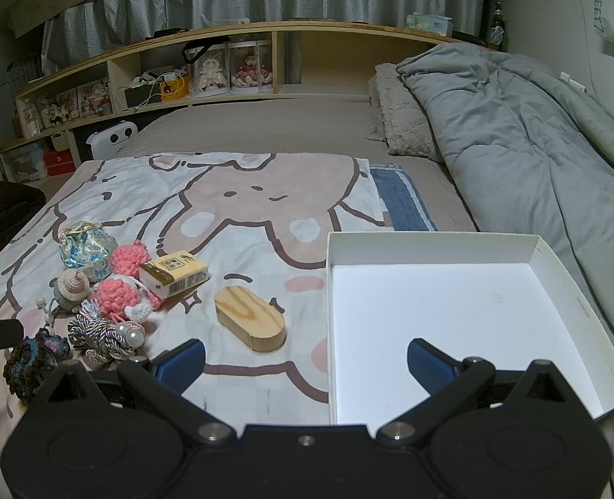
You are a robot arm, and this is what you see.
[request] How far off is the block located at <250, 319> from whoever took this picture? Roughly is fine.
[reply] 31 cm
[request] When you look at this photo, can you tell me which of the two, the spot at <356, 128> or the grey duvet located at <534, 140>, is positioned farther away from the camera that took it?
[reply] the spot at <356, 128>
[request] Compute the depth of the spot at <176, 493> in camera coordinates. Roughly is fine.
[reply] 4 cm
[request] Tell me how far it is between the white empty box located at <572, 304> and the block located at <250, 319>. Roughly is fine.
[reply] 40 cm
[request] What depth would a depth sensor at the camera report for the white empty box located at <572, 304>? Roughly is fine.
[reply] 28 cm
